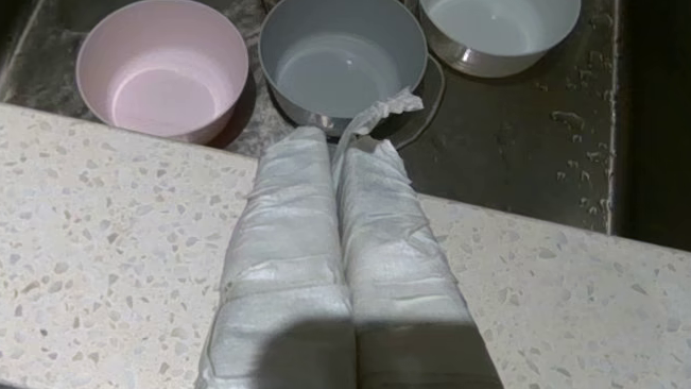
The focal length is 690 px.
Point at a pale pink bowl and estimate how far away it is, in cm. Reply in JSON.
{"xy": [162, 67], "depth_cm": 52.9}
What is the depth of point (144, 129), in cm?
50.7
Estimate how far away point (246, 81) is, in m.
0.523
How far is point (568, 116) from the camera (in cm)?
51.0
